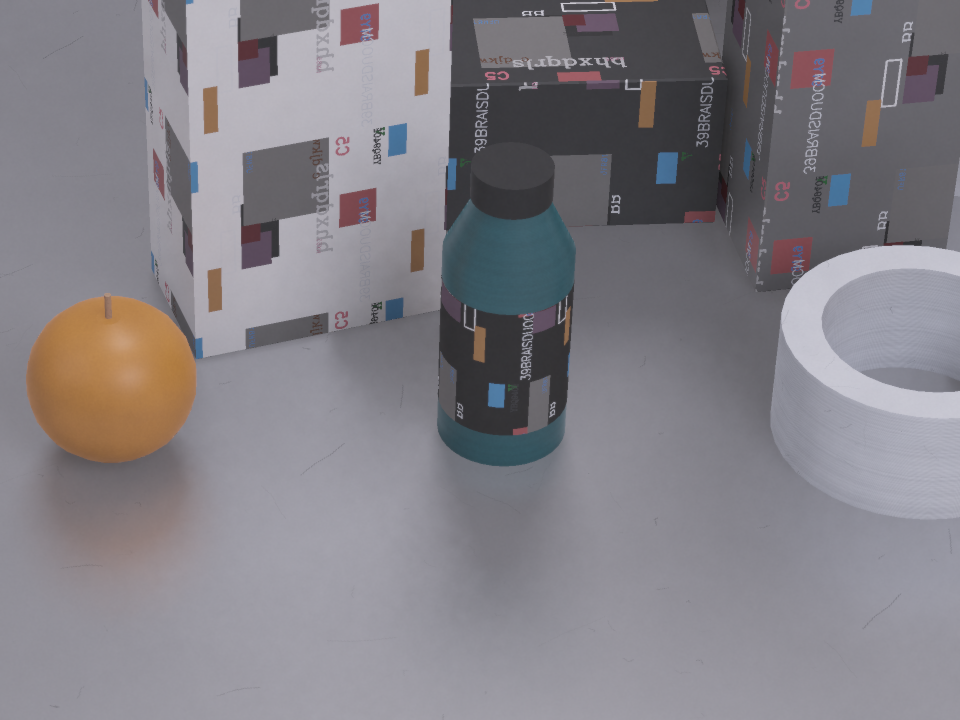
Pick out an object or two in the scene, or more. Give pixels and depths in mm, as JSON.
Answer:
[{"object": "box", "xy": [593, 103], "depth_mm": 1298}]

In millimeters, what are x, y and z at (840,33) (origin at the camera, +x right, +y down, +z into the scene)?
(137, -124, 1233)

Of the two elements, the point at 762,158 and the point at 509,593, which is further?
the point at 762,158

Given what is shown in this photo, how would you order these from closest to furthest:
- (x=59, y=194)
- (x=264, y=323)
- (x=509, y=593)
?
(x=509, y=593) < (x=264, y=323) < (x=59, y=194)

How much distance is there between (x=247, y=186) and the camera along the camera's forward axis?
3.991 feet

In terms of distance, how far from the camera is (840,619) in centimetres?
115.2

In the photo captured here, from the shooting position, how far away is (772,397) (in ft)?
4.059

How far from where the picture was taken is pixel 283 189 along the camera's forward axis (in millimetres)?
1223

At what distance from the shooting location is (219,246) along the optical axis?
1229 millimetres

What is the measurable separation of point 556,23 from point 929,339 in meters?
0.204

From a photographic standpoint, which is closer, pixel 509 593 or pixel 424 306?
pixel 509 593

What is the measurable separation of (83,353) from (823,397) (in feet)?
0.883

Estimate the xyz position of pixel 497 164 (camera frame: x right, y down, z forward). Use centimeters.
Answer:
(0.6, -7.0, 115.9)

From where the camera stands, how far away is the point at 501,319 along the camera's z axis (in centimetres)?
117.1

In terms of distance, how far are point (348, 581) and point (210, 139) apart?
0.567ft

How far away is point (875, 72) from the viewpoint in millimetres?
1248

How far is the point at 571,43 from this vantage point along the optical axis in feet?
4.310

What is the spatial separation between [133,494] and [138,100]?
262mm
